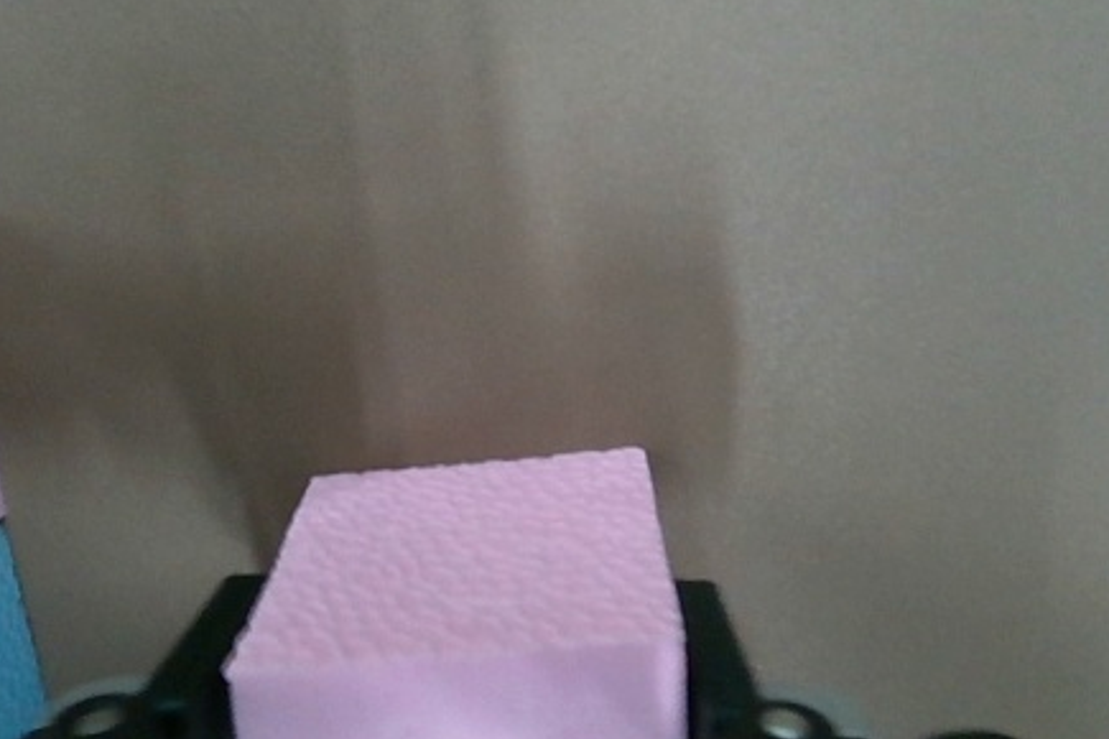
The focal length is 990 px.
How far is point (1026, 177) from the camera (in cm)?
16.5
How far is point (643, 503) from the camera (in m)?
0.156
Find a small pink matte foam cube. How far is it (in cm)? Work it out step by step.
Position in the image: (457, 671)
Endpoints: (235, 702), (685, 661)
Apparent size = √((685 - 235)² + (702 - 661)²) = 452 px
True size ≈ 5.6 cm
Depth = focal length × true size / apparent size = 990 × 5.6 / 452 = 12.3 cm
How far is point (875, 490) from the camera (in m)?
0.177
